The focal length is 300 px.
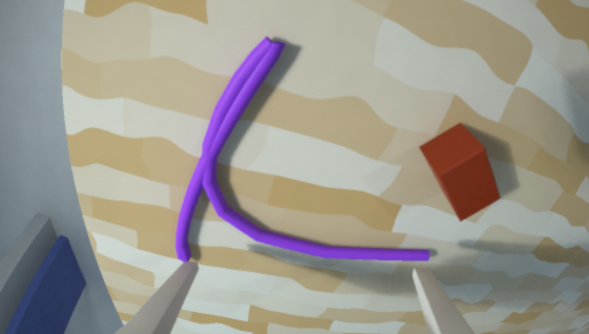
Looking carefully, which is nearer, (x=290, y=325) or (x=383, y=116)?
(x=383, y=116)

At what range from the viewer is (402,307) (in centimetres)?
18.6

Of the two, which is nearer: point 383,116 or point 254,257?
point 383,116

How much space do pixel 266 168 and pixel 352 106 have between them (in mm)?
45

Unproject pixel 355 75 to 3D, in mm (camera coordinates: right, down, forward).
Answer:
(22, -35, 106)

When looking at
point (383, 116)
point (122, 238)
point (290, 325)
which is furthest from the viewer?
point (290, 325)

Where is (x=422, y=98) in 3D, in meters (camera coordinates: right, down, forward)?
(0.050, -0.029, 0.109)

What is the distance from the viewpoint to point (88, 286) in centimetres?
123.0

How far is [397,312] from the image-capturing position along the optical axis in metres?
0.190

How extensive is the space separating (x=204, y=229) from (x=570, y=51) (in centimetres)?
20.4

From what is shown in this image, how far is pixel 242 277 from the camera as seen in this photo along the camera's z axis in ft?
0.555

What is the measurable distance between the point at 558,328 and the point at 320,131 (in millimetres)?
432

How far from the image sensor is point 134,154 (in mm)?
126

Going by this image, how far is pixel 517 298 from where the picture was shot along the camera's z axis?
0.189 m

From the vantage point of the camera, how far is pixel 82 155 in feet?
0.416

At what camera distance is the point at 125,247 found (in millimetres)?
160

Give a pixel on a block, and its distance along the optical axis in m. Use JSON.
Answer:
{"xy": [462, 170], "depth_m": 0.098}

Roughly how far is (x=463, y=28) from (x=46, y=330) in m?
1.517
